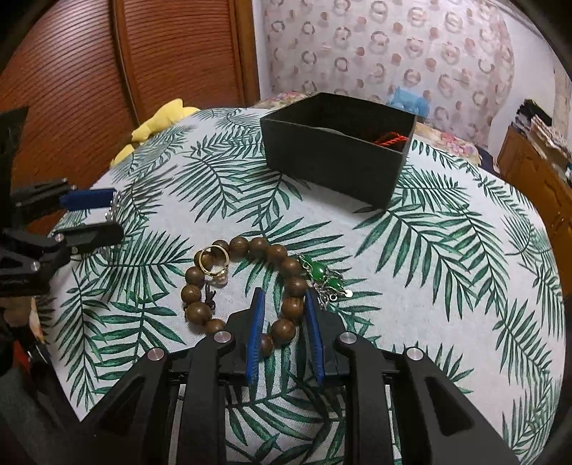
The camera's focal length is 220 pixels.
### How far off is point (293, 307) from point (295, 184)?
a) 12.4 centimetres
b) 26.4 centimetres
a

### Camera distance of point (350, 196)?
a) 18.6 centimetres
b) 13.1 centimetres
a

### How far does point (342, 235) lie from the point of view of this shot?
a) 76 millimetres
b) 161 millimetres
b

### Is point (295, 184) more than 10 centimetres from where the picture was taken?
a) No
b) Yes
b

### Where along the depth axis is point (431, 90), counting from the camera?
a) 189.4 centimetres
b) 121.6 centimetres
b

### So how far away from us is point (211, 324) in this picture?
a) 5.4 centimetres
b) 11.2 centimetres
b

